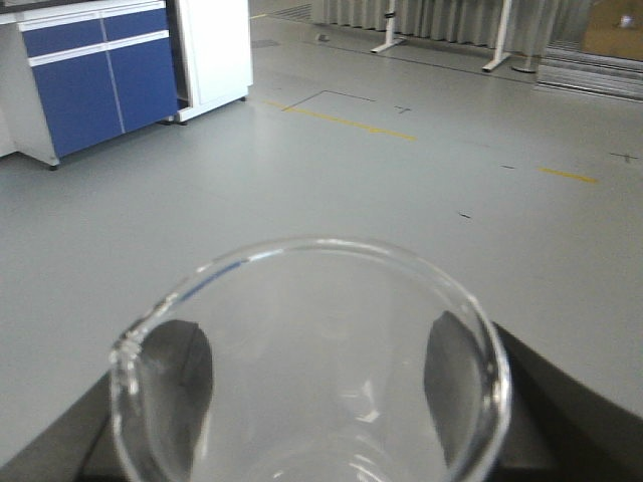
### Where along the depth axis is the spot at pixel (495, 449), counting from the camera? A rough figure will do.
8 centimeters.

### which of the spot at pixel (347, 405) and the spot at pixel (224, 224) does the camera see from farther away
The spot at pixel (224, 224).

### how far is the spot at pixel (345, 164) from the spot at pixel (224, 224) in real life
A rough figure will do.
81 centimeters.

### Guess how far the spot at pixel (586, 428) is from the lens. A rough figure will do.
8 centimeters.

